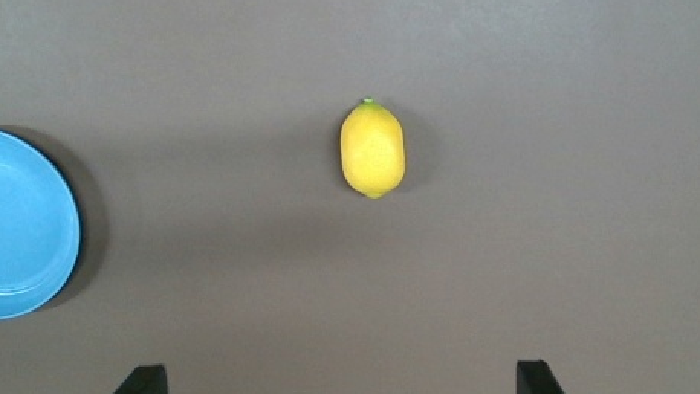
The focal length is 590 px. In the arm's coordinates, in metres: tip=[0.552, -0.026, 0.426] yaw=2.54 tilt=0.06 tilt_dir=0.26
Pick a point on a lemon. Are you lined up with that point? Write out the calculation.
Lemon: pixel (373, 151)
Spot straight below the gripper: (381, 156)
Offset right in the picture ≈ -0.006 m
Offset up in the picture ≈ 0.004 m
Picture right, in the arm's axes = (cos(yaw), sin(yaw)) = (cos(2.54), sin(2.54)) = (-0.824, 0.566)
Picture up, in the arm's axes = (-sin(yaw), cos(yaw)) = (-0.566, -0.824)
Move = offset right × picture right + offset up × picture up = -0.006 × (-0.824, 0.566) + 0.004 × (-0.566, -0.824) = (0.003, -0.007) m
Target = tip + move = (0.552, -0.026) + (0.003, -0.007) = (0.555, -0.033) m
Distance to move = √(0.003² + (-0.007)²) = 0.008 m
Lined up (within 0.02 m)? 0.008 < 0.02, so yes
